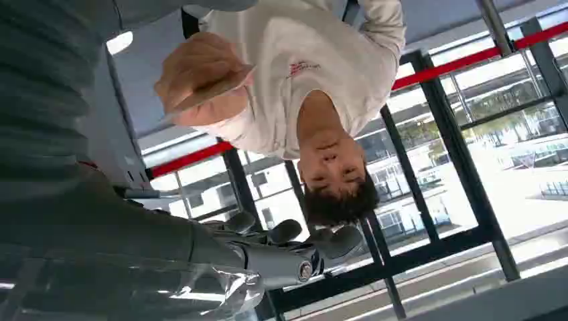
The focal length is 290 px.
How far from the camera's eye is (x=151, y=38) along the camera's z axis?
6.395 feet

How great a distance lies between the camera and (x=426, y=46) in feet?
10.41

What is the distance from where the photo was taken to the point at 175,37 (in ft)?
6.59

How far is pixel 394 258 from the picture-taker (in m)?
3.27

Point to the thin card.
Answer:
(210, 90)

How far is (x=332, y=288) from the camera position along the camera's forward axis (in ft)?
10.88

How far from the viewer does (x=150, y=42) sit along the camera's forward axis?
6.497 feet

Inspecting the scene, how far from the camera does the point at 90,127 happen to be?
113.8cm

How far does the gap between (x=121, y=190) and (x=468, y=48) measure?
3707mm

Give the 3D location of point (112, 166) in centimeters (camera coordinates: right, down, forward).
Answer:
(-67.8, 1.7, 113.7)

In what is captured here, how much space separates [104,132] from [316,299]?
9.754 ft

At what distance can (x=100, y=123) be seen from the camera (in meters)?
1.15

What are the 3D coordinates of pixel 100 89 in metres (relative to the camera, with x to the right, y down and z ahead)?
(-0.782, -0.313, 1.222)
